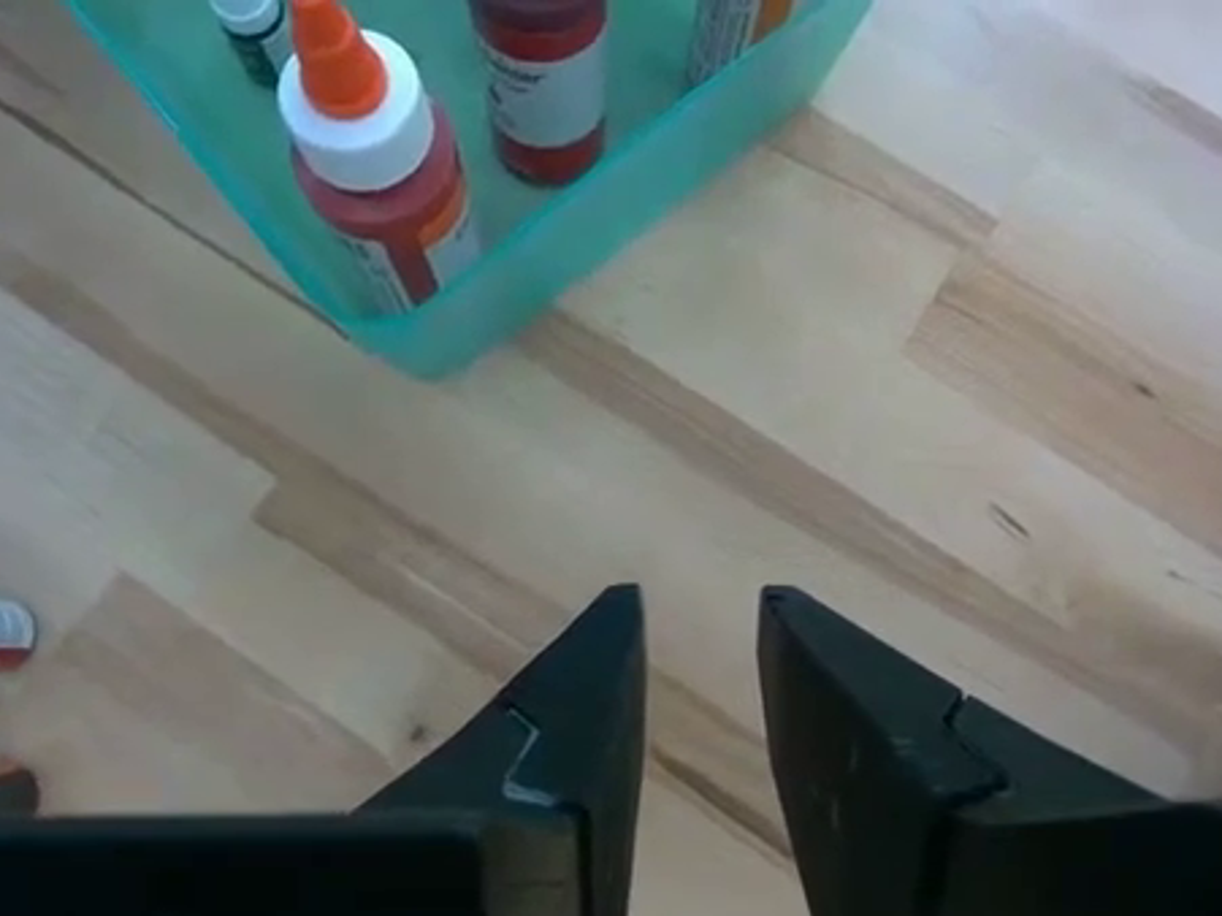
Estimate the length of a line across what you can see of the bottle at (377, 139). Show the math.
Physical span ≈ 3.2 cm
Opposite edges: (302, 185), (437, 104)
Span in the image = √((437 - 302)² + (185 - 104)²) = 157 px
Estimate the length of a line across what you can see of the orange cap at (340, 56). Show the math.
Physical span ≈ 1.3 cm
Opposite edges: (301, 65), (372, 49)
Span in the image = √((372 - 301)² + (65 - 49)²) = 73 px
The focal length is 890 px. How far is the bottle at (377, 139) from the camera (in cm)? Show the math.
Distance from the camera = focal length × physical span / span in the image = 890 × 3.2 / 157 = 18.1 cm
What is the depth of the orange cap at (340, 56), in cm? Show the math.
Distance from the camera = focal length × physical span / span in the image = 890 × 1.3 / 73 = 15.8 cm
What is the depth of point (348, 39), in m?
0.151
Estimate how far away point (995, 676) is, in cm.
24.5
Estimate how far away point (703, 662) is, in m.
0.242
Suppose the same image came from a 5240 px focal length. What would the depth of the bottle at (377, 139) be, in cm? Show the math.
Distance from the camera = focal length × physical span / span in the image = 5240 × 3.2 / 157 = 106.8 cm
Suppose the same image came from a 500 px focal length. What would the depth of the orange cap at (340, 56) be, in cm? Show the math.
Distance from the camera = focal length × physical span / span in the image = 500 × 1.3 / 73 = 8.9 cm
